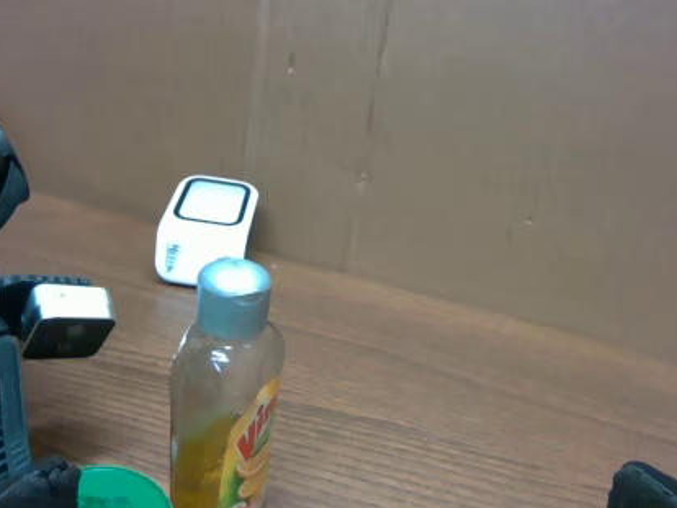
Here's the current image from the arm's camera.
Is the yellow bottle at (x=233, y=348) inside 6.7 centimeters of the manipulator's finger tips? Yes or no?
no

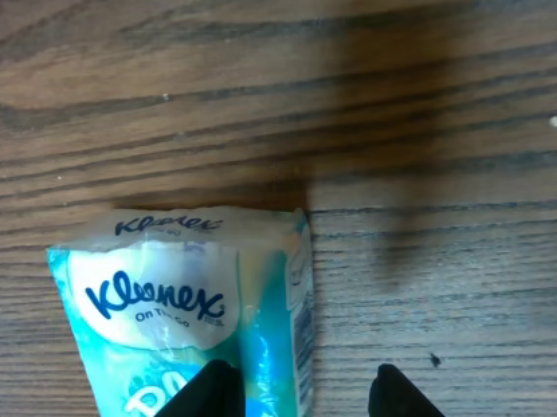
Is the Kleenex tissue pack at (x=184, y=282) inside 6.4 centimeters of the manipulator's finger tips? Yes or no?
yes

